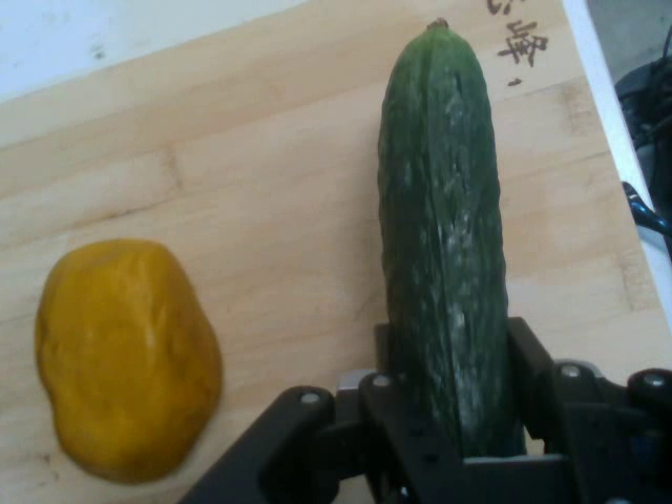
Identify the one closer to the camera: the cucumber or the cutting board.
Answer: cucumber
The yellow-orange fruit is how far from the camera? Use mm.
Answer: 224
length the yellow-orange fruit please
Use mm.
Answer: 91
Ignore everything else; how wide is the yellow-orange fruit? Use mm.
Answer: 64
